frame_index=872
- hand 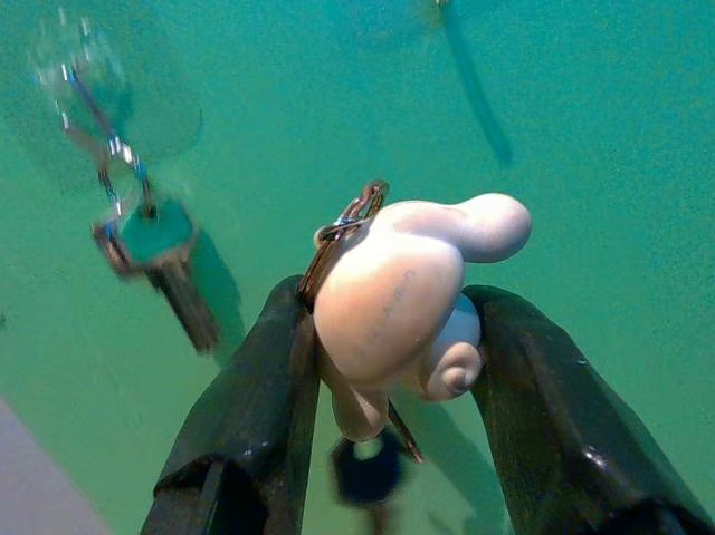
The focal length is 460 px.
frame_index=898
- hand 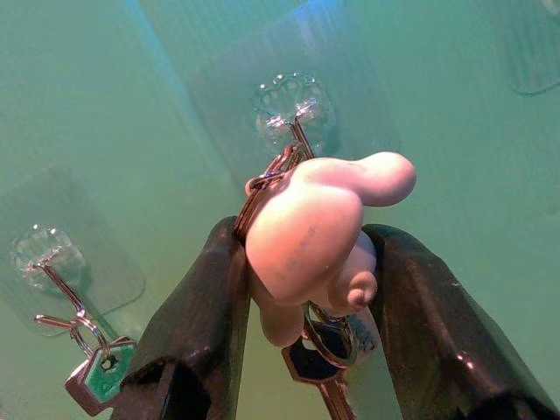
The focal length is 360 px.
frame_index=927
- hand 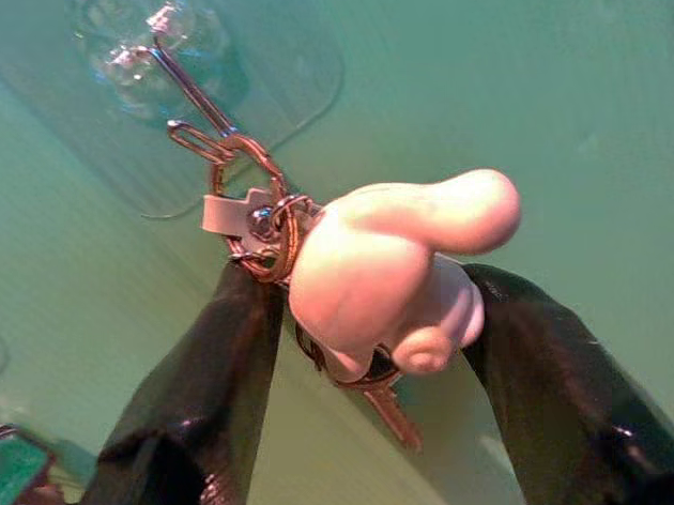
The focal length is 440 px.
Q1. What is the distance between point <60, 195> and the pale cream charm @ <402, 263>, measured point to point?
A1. 2.9in.

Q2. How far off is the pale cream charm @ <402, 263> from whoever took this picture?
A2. 2.9in.

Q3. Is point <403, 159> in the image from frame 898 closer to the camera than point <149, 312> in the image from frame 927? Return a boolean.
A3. True

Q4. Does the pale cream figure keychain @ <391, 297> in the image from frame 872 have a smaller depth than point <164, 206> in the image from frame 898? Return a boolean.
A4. True

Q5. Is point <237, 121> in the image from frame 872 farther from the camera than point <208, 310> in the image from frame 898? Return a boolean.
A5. True

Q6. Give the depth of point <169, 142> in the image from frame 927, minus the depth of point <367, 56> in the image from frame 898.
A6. -1.0in.

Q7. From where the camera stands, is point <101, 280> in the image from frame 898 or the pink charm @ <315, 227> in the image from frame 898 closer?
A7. The pink charm @ <315, 227> in the image from frame 898.

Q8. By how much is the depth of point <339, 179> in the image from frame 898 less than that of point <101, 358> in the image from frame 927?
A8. 1.3in.

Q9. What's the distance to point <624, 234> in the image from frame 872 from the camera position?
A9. 6.4in.

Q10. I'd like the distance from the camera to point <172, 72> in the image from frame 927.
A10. 3.3in.

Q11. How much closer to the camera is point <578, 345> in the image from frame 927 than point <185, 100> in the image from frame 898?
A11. 1.9in.

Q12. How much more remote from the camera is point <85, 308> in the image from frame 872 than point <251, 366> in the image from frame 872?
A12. 3.8in.

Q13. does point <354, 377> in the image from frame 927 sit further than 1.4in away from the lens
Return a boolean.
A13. True

